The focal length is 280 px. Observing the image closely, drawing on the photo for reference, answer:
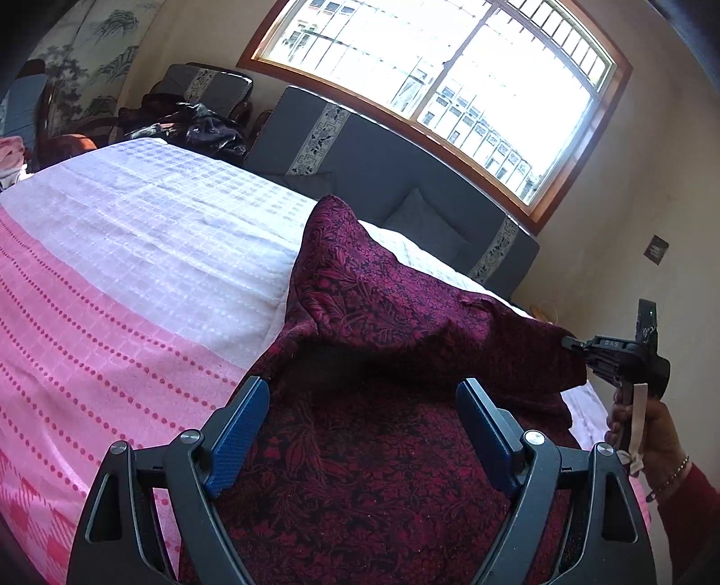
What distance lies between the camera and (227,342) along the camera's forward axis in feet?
0.548

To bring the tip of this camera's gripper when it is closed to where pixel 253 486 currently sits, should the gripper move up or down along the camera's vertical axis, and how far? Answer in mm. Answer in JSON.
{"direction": "down", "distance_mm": 49}

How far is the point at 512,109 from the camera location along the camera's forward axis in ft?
4.020

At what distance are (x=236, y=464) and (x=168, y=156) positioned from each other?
483 millimetres

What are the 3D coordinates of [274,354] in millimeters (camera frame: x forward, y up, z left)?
(138, -26, 45)

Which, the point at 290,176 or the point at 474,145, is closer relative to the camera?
the point at 290,176

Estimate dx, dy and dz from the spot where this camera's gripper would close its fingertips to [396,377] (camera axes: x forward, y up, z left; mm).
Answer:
(81, -23, -27)

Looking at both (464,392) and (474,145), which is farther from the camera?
(474,145)

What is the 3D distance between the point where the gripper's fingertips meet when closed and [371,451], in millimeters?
55

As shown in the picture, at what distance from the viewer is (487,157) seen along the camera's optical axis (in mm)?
1431

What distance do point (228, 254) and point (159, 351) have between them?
125 millimetres

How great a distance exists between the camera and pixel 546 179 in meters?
1.408

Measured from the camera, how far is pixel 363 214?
1.211m

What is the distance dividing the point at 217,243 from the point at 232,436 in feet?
0.708

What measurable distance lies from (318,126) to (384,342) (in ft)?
3.965

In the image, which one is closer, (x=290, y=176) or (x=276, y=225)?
(x=276, y=225)

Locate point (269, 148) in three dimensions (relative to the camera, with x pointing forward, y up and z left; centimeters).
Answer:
(106.4, 70.4, 41.5)

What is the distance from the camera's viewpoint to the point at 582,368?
12.16 inches

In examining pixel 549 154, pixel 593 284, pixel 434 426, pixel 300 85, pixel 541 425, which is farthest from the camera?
pixel 593 284

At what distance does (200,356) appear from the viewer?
14.8 cm

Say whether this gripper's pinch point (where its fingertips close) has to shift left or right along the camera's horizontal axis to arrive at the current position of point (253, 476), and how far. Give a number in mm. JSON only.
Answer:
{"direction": "left", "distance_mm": 50}

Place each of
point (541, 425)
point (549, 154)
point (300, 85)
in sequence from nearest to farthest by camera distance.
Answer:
point (541, 425) → point (300, 85) → point (549, 154)

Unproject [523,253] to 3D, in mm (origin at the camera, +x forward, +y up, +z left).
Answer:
(1334, 280, -893)

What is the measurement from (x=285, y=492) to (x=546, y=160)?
2.115 meters

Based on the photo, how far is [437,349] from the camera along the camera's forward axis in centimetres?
20.8

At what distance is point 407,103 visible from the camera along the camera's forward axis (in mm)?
1257

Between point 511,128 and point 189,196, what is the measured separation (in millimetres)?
1839
